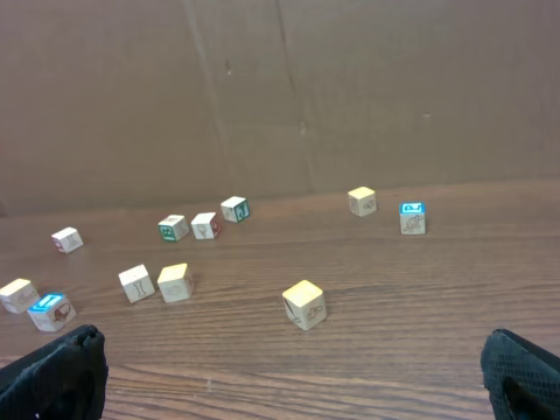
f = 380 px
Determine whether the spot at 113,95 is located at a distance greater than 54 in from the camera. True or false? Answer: False
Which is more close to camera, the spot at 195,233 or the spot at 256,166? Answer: The spot at 195,233
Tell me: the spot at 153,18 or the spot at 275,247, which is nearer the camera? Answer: The spot at 275,247
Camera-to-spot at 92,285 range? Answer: 20.7 in
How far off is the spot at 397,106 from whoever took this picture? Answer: 21.4 in
